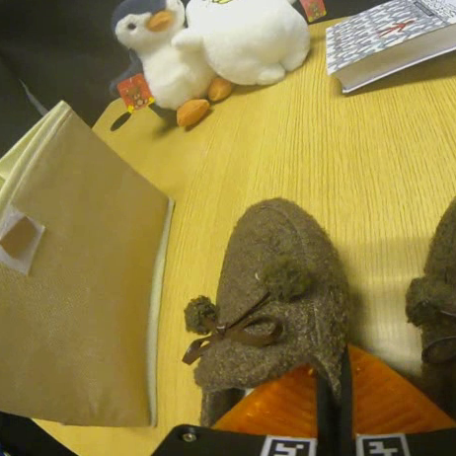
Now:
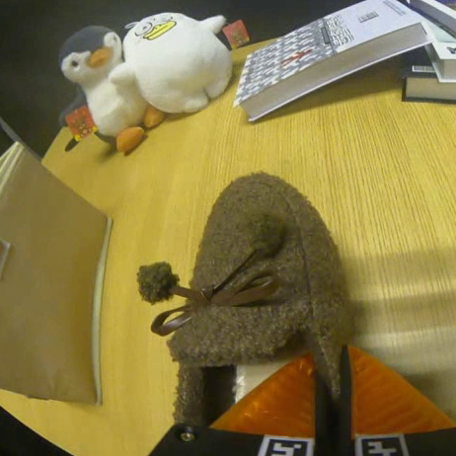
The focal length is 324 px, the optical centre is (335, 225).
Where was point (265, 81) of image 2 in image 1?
[363, 49]
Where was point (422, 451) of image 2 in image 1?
on the gripper
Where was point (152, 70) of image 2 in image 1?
[224, 36]
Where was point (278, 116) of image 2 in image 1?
[378, 89]
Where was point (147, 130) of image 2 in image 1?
[213, 104]
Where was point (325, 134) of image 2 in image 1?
[437, 109]
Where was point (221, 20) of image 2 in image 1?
out of view
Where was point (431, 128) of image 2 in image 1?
out of view
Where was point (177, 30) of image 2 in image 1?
out of view
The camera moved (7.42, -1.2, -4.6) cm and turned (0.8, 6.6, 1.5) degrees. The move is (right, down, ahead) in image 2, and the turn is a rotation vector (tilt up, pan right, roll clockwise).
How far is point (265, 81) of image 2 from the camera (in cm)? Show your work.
Match in image 1: (363, 49)
Lens distortion: too large to triangulate
Depth by eye ≈ 34.4 cm
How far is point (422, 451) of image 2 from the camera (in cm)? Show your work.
Match in image 1: it moves with the camera, so can't triangulate
Depth by eye ≈ 6.3 cm
